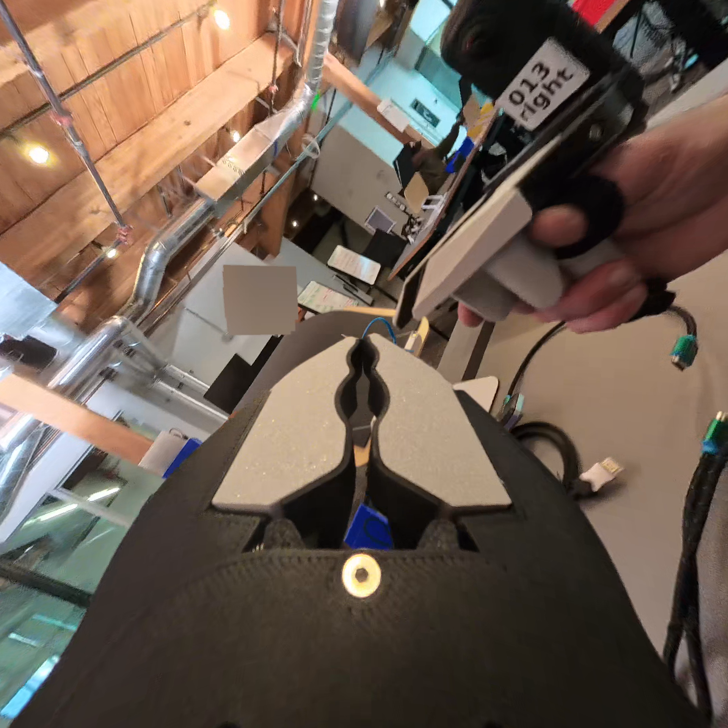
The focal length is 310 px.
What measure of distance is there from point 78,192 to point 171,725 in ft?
12.560

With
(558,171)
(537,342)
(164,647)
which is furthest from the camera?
(537,342)

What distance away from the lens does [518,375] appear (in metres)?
0.522

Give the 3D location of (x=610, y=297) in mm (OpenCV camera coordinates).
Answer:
(133, -36, 164)

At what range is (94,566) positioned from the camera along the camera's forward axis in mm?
4240

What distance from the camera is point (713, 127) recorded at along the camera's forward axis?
0.139 meters

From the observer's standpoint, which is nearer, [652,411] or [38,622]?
[652,411]

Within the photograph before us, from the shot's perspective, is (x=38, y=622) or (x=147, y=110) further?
(x=38, y=622)

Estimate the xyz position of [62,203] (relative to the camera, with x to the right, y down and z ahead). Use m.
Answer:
(-2.509, -1.339, 2.541)

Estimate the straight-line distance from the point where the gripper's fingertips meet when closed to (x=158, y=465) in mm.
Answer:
1726

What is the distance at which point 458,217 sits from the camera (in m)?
3.637

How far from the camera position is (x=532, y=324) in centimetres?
58.3

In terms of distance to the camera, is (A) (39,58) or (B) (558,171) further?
(A) (39,58)

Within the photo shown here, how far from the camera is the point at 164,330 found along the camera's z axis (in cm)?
430.2

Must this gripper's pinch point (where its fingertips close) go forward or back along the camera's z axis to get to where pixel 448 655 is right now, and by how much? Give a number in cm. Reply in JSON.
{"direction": "back", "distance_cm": 10.2}

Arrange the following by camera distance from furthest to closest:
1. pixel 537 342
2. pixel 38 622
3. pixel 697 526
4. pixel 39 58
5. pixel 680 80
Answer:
1. pixel 38 622
2. pixel 680 80
3. pixel 39 58
4. pixel 537 342
5. pixel 697 526

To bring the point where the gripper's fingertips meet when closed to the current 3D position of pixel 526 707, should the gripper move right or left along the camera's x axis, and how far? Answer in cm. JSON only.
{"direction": "right", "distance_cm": 1.9}

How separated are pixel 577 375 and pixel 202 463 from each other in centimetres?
49.0

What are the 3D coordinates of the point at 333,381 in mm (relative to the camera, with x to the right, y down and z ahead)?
(-10, 6, 98)

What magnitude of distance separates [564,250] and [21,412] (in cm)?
341.2

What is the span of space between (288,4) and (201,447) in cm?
542.3

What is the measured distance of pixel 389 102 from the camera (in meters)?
4.074

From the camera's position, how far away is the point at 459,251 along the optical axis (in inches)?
5.19

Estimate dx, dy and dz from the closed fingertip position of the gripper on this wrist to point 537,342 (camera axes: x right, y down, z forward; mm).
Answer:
(299, -27, 386)

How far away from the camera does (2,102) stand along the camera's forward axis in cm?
193.7

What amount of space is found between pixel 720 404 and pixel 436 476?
370 mm
